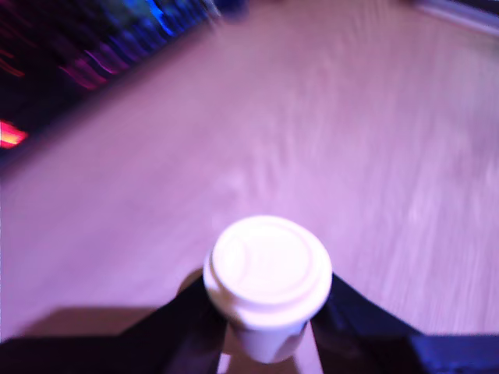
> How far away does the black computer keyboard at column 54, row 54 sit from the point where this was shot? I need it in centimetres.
24
